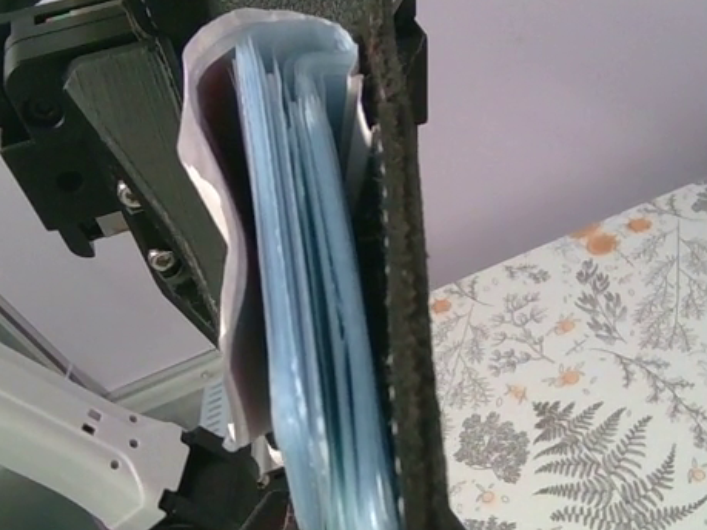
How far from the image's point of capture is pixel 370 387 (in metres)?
0.06

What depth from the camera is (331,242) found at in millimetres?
70

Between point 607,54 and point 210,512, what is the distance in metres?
0.51

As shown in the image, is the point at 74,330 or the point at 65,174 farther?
the point at 74,330

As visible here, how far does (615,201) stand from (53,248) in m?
0.59

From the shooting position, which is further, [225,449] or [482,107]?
[482,107]

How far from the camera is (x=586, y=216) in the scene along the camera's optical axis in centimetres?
70.5

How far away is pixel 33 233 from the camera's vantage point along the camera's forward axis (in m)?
0.67

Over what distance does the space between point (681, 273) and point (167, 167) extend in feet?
1.80

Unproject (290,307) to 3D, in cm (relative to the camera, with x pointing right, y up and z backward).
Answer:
(-0.6, -0.4, -6.6)

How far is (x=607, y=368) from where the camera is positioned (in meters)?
0.53

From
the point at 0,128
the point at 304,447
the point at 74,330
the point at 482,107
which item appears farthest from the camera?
the point at 74,330

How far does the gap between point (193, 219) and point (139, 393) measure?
724mm

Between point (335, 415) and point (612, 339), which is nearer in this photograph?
point (335, 415)

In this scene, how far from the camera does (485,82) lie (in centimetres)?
61.2

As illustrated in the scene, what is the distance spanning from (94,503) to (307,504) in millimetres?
387

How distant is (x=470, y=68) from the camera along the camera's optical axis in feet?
1.99

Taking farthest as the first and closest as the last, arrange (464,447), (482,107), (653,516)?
(482,107) > (464,447) > (653,516)

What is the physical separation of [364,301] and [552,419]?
0.49 meters

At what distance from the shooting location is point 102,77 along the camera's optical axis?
0.409 ft

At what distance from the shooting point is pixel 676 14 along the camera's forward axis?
1.938ft

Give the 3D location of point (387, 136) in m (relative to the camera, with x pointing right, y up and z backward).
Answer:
(0.004, 0.013, -0.070)

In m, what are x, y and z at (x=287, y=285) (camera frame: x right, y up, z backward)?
(-0.007, -0.002, -0.067)
